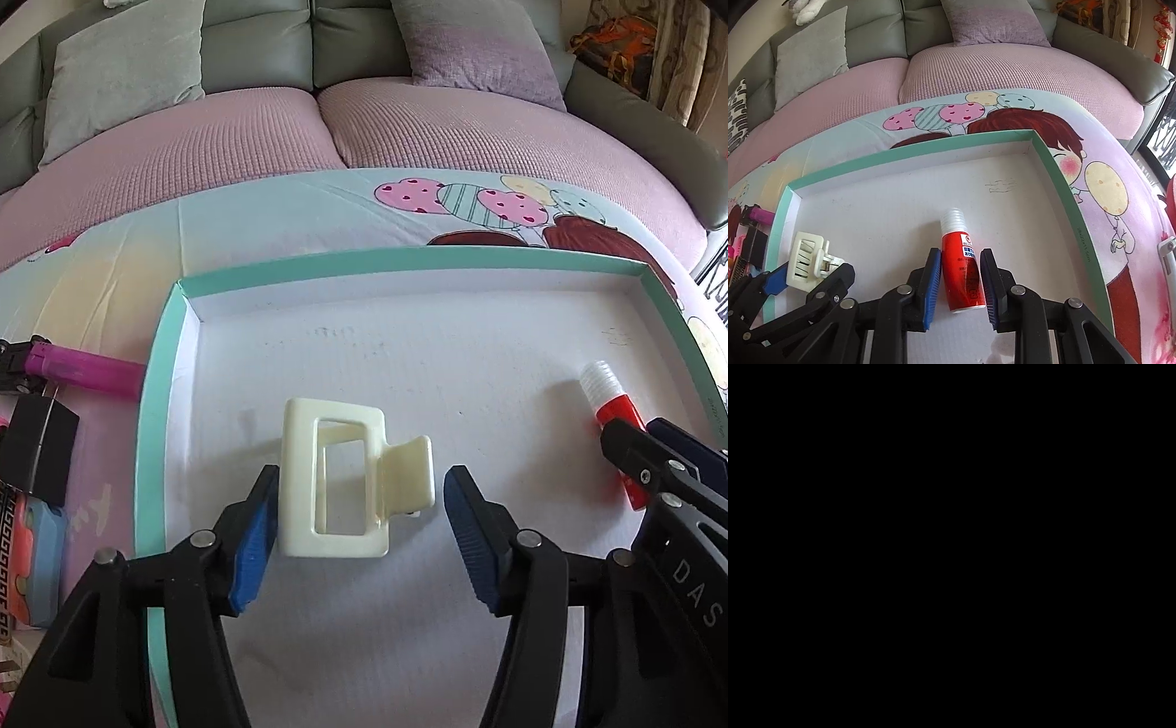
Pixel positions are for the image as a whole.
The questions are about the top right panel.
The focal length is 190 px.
In this picture, how far from the camera is the spot at pixel x=1018, y=125? [cm] 21.8
Give me the range from the camera to the spot at pixel x=940, y=45. [cm] 64.0
From the viewpoint of this shot, is the spot at pixel x=874, y=81 under 20cm away? no
From the viewpoint of this shot, is the spot at pixel x=844, y=152 under 14cm away? no
Is the red bottle located at x=963, y=264 farther from the camera than the spot at pixel x=1009, y=201, or is it the other way around? spot at pixel x=1009, y=201
From where the camera sits, does the spot at pixel x=1098, y=262 lie nearer than the spot at pixel x=1049, y=226? yes
